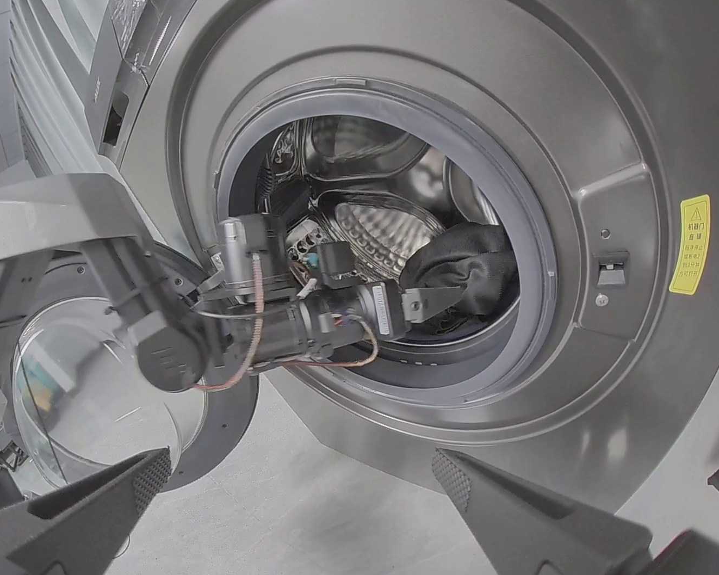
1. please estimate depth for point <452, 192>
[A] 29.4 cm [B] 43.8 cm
[B]
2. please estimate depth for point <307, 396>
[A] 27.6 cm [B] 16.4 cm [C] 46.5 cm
[C]
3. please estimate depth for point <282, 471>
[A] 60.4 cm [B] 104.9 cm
[A]
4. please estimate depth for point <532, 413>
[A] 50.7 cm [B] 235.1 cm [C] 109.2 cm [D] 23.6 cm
[D]
